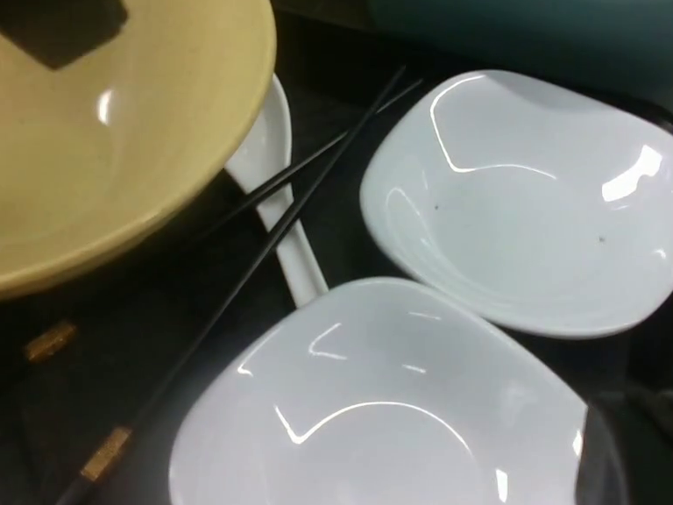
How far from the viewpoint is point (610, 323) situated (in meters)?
0.290

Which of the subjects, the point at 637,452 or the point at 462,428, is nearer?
the point at 637,452

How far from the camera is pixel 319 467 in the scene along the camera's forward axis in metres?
0.284

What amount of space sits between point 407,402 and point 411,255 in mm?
59

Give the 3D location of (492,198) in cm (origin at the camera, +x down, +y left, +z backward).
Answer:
(-2.5, -7.2, -36.6)

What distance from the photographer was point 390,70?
41.6 cm

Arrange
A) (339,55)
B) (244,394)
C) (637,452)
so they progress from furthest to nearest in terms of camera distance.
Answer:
(339,55) > (244,394) > (637,452)

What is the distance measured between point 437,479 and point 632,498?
0.206m

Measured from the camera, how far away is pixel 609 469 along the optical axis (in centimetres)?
9.2

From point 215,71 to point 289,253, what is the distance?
0.083 metres

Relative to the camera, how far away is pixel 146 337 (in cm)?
32.2

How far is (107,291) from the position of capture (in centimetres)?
33.4

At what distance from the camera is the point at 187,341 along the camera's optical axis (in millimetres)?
321

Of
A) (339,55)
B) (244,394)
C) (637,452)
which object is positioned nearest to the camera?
(637,452)

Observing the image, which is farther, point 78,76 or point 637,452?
point 78,76

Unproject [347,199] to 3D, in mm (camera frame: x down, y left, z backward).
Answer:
(-25, -5, -367)

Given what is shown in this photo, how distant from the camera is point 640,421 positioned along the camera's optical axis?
0.327ft

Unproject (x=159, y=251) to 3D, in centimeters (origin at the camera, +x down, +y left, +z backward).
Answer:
(-0.1, 7.6, -34.6)

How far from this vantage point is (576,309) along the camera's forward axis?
1.012ft

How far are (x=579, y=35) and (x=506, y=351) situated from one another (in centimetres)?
17.3

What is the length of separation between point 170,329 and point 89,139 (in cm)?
10.4

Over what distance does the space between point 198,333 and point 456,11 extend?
203 millimetres

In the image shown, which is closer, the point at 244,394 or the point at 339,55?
the point at 244,394
